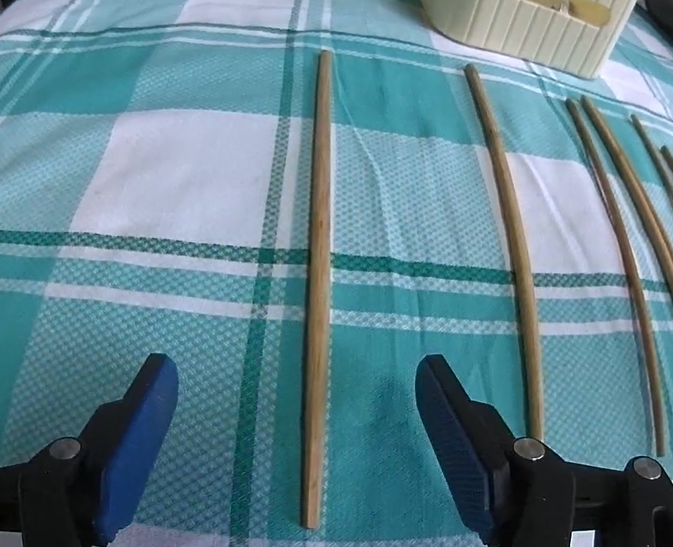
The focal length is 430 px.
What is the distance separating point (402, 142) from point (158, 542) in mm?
187

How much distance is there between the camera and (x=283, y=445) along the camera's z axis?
0.389 ft

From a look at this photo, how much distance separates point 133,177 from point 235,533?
0.450 feet

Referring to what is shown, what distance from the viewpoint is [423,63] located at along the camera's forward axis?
0.242 meters

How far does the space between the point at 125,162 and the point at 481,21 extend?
24.4 cm

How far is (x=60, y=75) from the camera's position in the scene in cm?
19.2

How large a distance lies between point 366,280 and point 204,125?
0.102 metres

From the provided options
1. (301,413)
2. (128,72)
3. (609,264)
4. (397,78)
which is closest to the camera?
(301,413)

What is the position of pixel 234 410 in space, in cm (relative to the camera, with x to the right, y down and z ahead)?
(-2.9, 4.1, 12.2)

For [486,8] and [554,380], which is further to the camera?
[486,8]

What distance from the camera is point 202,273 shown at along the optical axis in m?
0.144

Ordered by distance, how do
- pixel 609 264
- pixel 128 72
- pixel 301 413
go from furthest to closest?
pixel 128 72, pixel 609 264, pixel 301 413

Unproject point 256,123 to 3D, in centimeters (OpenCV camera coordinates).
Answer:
(-3.6, -6.8, 18.8)

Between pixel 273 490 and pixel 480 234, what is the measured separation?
4.90 inches

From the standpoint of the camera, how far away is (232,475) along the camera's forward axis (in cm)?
11.1

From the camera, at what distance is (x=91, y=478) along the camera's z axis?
0.064 metres

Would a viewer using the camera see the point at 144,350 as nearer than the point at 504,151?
Yes

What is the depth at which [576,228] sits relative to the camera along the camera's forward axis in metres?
0.186

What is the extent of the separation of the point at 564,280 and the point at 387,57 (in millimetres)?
164

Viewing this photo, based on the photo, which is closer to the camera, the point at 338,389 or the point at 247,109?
the point at 338,389

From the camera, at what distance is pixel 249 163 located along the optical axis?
0.174 metres

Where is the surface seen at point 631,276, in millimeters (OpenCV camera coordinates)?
(141, 4, 174)

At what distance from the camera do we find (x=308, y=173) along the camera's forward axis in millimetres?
175
